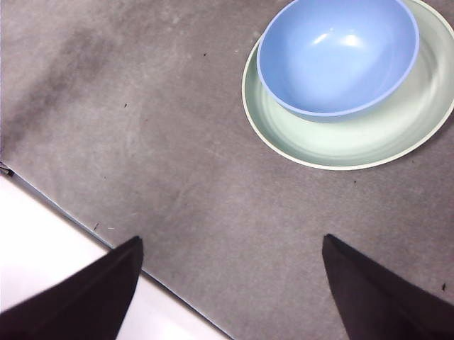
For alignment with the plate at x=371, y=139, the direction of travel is right.
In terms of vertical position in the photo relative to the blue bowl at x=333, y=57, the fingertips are further down.
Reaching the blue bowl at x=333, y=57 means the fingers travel 108 mm right, 60 mm up and 261 mm forward.
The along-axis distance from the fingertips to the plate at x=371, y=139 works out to 188 mm.
